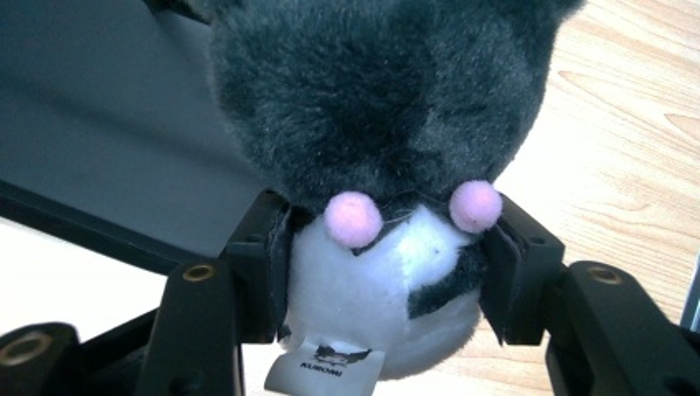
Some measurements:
Q1. In this picture, how far from the camera is the grey-and-white plush toy near (x=380, y=134)? Use inches. Reply in plain English.
A1. I'd say 2.7 inches.

Q2. how far away is the surface at (x=139, y=134) from the camera in this shot
Use inches. Reply in plain English.
A2. I'd estimate 8.5 inches.

Q3. The surface at (x=677, y=55) further away than the surface at (x=319, y=203)?
A3. yes

